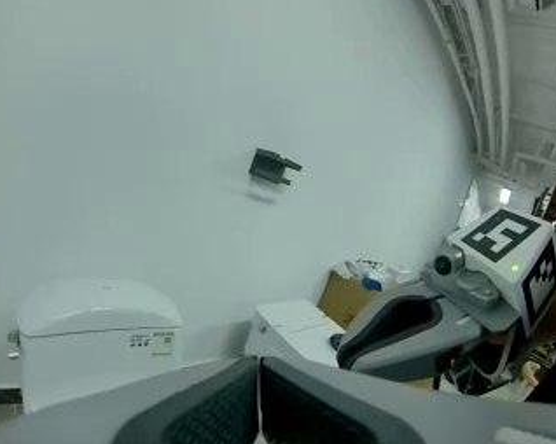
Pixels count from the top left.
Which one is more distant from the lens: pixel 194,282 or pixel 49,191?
pixel 194,282
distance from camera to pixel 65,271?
26.0 in or so.
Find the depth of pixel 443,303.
It's 7.9 in away.
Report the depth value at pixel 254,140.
The depth is 39.3 in.
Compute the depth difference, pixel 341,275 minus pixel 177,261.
29.6 in behind.
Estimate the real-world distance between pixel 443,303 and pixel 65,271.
Estimated: 36.2 in.
